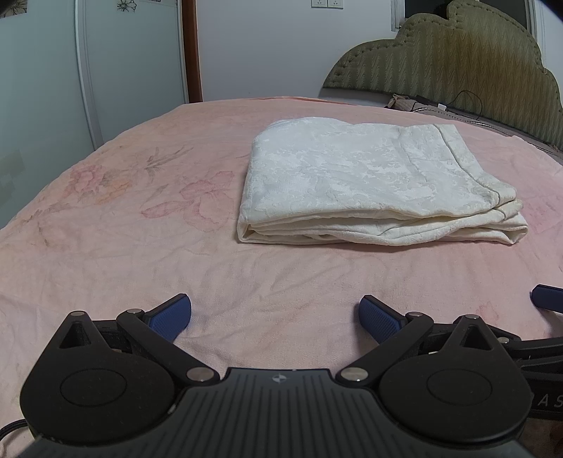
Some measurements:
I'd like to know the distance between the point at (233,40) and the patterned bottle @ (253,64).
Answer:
No patterned bottle in view, so I can't say.
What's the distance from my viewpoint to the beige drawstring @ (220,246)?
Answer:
I can't see the beige drawstring here.
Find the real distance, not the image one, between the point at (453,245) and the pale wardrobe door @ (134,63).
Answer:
Approx. 124.6 cm
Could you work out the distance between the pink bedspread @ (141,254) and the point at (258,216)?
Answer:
Approx. 9.4 cm
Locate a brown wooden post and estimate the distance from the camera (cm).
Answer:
(192,49), 118.7 cm
